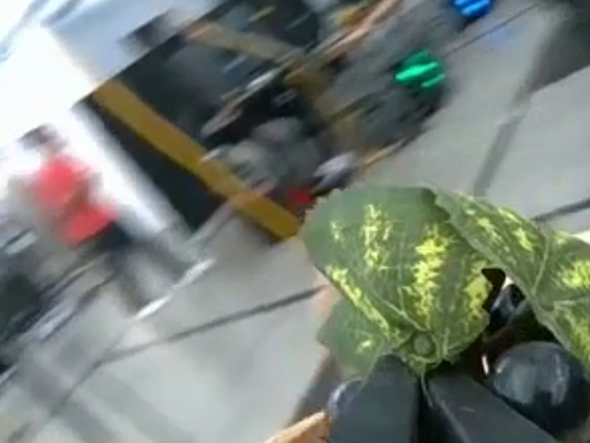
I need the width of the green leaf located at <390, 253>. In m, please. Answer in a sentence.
A gripper closing on the green leaf located at <390, 253> needs an opening of about 0.021m.
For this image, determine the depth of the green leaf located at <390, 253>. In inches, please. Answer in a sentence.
The distance from the camera to the green leaf located at <390, 253> is 4.0in.
